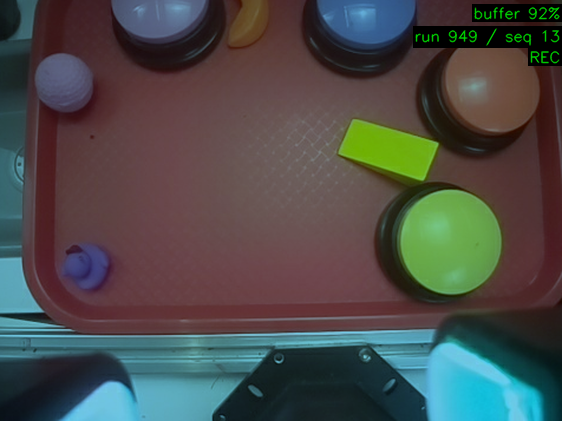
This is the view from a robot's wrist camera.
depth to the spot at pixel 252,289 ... 285mm
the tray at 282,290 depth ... 285mm
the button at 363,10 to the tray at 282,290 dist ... 209mm
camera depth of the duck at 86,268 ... 268mm
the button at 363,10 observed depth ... 279mm
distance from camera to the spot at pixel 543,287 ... 276mm
